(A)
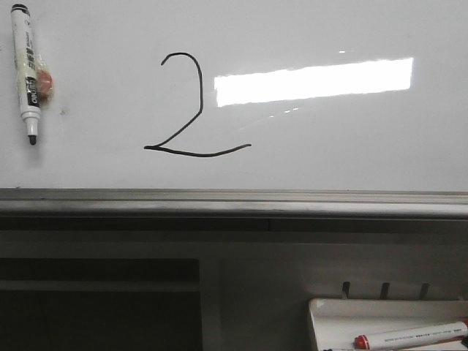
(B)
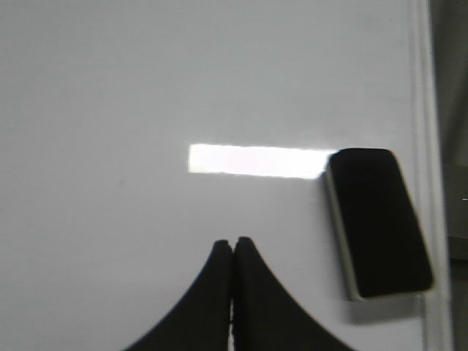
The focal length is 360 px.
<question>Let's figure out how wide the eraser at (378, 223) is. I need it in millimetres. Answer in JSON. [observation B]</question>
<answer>{"answer_mm": 60}</answer>
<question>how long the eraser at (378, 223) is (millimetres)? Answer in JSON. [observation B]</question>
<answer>{"answer_mm": 110}</answer>
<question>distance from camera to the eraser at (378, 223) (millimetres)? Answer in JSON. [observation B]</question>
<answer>{"answer_mm": 261}</answer>
